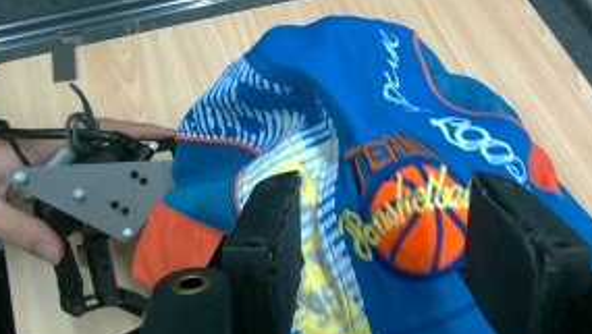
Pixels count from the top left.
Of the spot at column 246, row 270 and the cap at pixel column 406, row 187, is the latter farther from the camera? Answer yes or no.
yes

